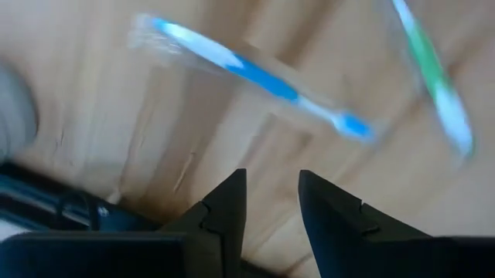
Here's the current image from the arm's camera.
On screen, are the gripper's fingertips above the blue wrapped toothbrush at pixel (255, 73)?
no
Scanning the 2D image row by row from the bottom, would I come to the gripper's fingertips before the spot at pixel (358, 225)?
no
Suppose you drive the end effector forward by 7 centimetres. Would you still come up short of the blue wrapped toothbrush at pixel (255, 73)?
yes
